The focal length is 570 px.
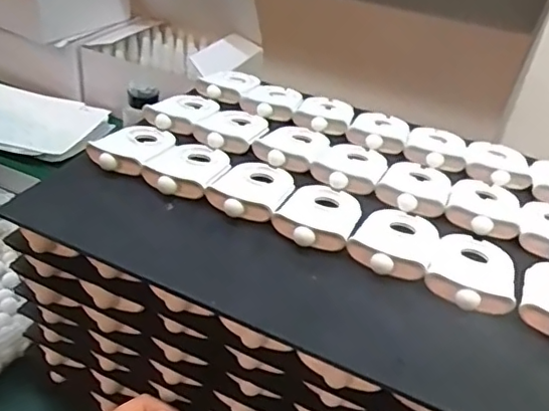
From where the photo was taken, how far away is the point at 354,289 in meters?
0.402

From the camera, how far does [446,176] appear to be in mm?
545

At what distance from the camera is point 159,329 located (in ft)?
1.371

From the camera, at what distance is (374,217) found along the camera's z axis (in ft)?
1.526

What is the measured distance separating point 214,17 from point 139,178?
2.052 feet

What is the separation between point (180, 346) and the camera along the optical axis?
1.368ft

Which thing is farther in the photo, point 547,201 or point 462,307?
point 547,201

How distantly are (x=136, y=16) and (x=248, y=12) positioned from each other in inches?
7.77

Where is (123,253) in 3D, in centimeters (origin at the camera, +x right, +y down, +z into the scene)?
(-10.5, 3.4, 39.5)

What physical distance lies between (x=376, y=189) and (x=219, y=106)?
203mm

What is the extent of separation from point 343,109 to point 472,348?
33.9 centimetres

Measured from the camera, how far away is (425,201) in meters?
0.481

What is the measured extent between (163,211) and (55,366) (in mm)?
181

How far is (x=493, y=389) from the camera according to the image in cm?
35.0

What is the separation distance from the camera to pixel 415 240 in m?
0.450

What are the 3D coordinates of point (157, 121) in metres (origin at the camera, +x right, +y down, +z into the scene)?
(-0.111, -0.080, 0.538)

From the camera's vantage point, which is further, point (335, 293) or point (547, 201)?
point (547, 201)

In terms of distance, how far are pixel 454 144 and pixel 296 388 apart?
333mm

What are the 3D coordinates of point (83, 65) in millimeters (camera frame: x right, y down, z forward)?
(-305, -224, 907)

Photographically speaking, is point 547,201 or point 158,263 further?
point 547,201

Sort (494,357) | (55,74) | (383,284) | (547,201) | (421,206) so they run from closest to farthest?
(494,357) → (383,284) → (421,206) → (547,201) → (55,74)

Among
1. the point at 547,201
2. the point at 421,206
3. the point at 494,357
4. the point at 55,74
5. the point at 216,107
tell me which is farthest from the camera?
the point at 55,74

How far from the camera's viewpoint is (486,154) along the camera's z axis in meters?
0.605
